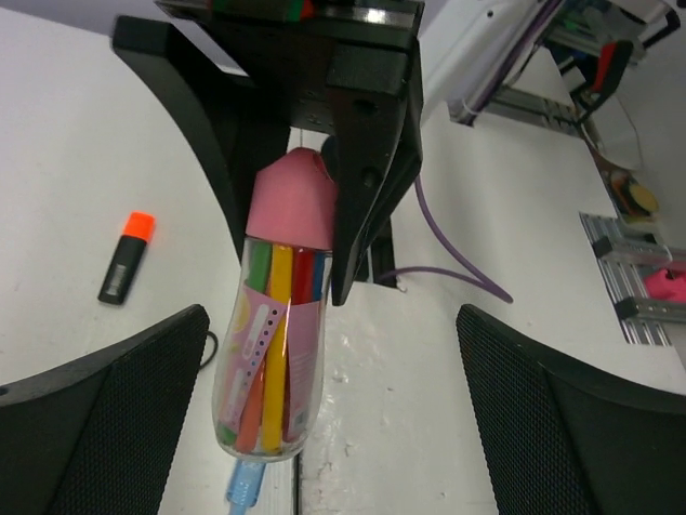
point (491, 435) camera range ... 0.11m
point (440, 48) camera range ... 0.39m
point (609, 464) camera range ... 0.07m
point (671, 434) camera range ... 0.06m
point (422, 319) camera range ... 0.53m
point (369, 303) camera range ... 0.51m
depth of point (126, 192) ... 0.49m
